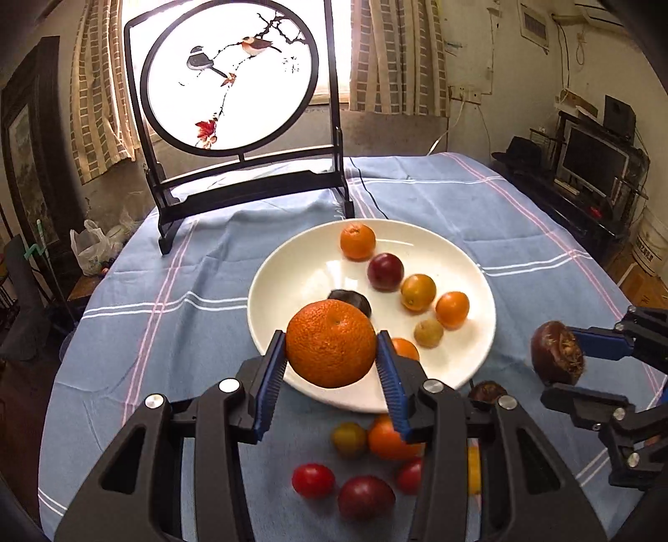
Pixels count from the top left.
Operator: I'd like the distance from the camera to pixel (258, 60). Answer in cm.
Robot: 29.2
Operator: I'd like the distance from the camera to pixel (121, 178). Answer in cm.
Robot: 89.8
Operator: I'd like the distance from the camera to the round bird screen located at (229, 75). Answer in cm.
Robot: 29.5
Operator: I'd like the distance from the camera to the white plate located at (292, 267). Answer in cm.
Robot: 30.7
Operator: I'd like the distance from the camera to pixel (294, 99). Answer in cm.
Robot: 35.4
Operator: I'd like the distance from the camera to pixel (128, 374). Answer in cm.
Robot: 21.0
